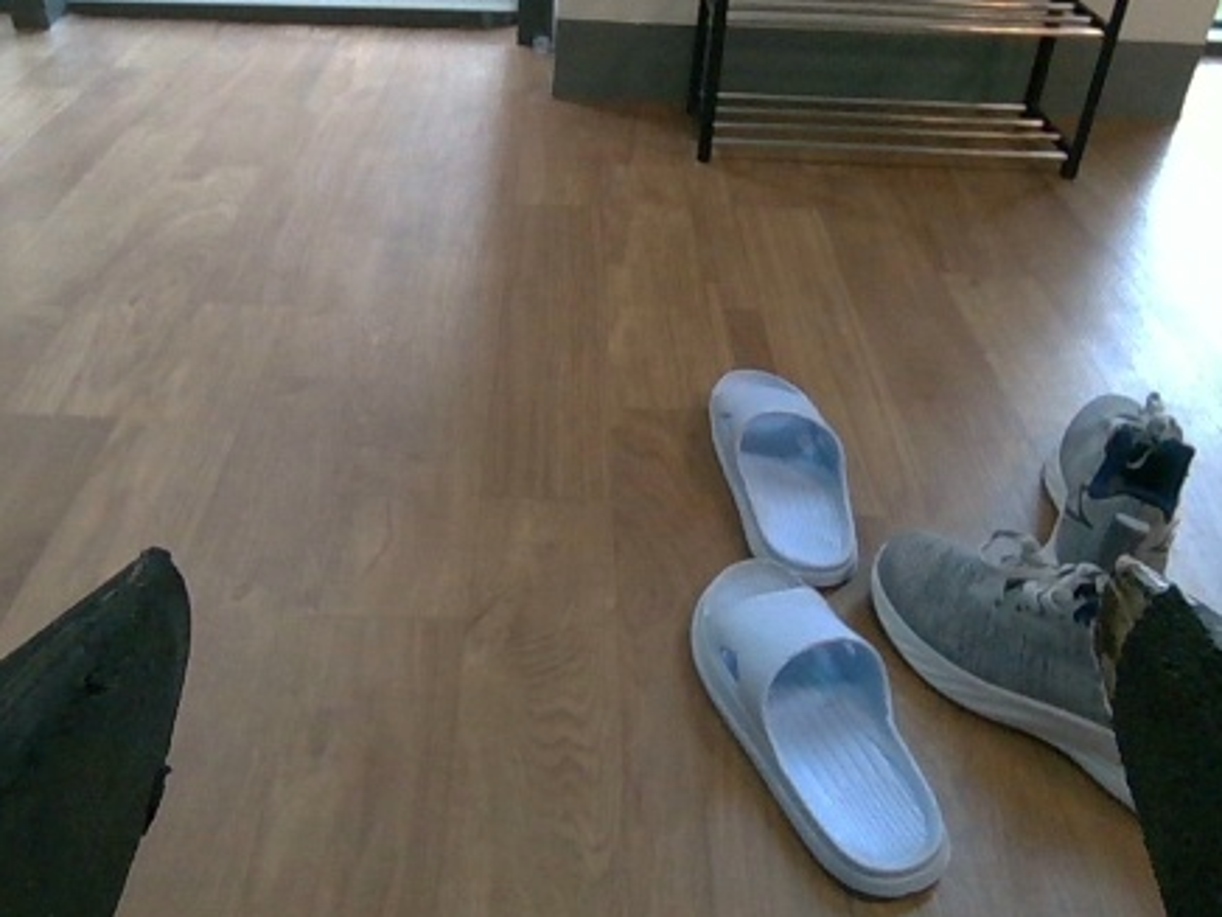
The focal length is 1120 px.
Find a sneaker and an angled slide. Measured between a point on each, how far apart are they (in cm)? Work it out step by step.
Sneaker: at (996, 635), depth ≈ 69.4 cm
Angled slide: at (797, 682), depth ≈ 67.2 cm
Gap across the image ≈ 13.2 cm
Depth gap = 69.4 - 67.2 = 2.2 cm
Straight-line distance = sqrt(gap across the image^2 + depth gap^2) = sqrt(13.2^2 + 2.2^2) = 13.4 cm
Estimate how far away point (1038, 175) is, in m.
1.393
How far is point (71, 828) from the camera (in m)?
0.079
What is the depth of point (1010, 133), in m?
1.508
